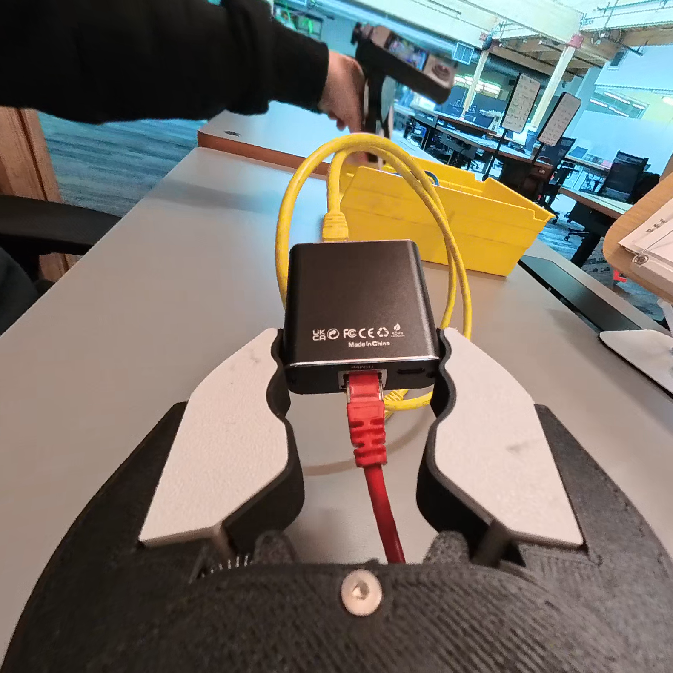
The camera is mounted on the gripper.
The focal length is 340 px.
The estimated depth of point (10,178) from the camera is 29 in.
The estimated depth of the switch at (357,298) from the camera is 5 in.
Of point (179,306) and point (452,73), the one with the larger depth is point (452,73).
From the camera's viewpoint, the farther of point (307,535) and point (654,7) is point (654,7).
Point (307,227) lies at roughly 20 in from the camera.
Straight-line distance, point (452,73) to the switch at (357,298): 17 in.
